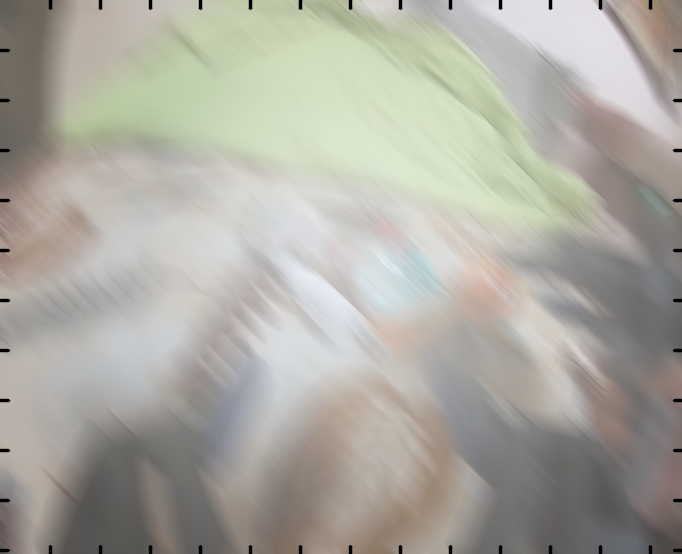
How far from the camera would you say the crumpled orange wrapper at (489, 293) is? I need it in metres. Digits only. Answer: 0.230
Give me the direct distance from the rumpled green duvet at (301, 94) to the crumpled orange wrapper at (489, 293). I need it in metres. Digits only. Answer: 0.421
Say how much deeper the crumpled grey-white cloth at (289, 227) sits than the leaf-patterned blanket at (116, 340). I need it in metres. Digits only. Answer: 0.083
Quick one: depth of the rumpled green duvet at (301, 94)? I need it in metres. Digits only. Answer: 0.410
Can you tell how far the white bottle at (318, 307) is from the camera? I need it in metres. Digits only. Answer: 0.202
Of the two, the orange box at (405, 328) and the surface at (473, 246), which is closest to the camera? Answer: orange box at (405, 328)
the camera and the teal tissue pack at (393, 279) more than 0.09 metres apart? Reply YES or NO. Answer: YES
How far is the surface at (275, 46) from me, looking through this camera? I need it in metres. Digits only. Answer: 0.390
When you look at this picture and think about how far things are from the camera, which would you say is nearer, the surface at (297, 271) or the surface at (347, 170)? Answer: surface at (297, 271)
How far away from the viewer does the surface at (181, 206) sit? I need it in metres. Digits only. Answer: 0.283
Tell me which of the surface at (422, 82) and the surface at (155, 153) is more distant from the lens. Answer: surface at (422, 82)
